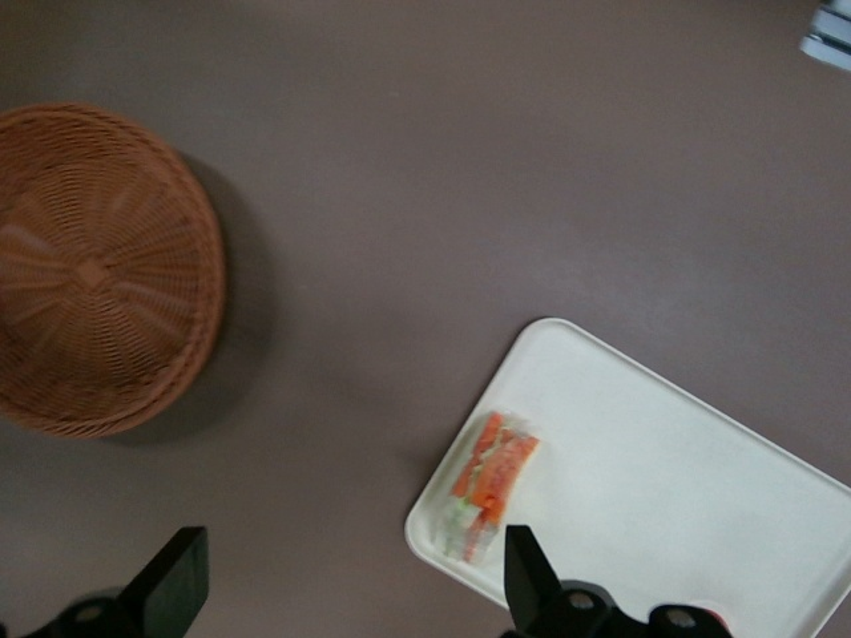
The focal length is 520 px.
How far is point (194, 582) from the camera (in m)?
0.130
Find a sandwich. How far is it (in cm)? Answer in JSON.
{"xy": [489, 479], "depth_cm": 40.8}
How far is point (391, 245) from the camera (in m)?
0.474
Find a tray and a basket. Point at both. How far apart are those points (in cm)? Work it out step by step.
Tray: at (692, 492), depth ≈ 46.7 cm
Basket: at (93, 266), depth ≈ 48.4 cm
Offset in the image plane ≈ 59.4 cm
Depth offset = 48.4 - 46.7 = 1.7 cm
Total distance = √(offset in the image plane² + depth offset²) = √(59.4² + 1.7²) = 59.4 cm
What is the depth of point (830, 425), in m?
0.454
